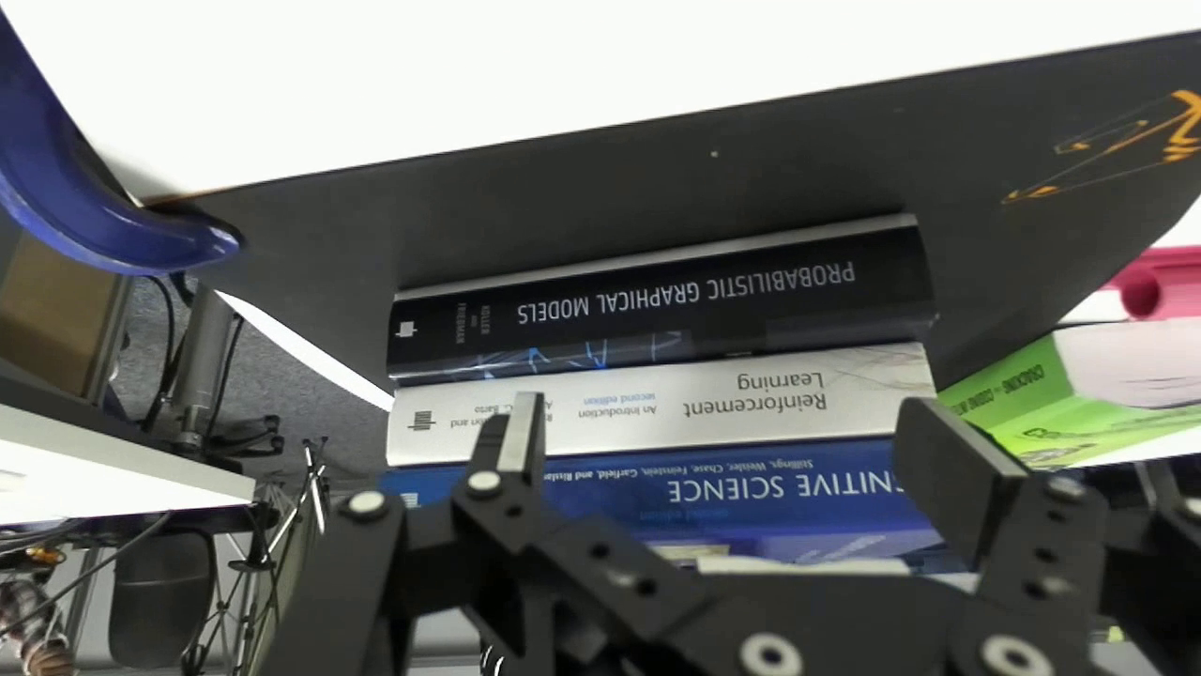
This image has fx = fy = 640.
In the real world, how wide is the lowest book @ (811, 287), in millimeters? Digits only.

50

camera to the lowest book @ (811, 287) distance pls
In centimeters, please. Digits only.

26.7

